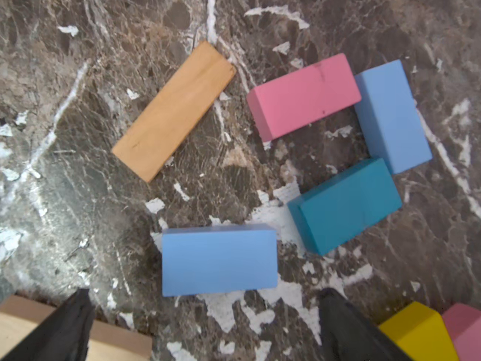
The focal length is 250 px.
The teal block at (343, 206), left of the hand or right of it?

right

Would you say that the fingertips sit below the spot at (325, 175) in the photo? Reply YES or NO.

YES

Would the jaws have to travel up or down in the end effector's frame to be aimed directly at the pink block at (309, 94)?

up

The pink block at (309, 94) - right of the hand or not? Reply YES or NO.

YES

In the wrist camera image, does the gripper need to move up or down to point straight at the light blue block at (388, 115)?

up

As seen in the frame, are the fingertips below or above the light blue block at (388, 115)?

below

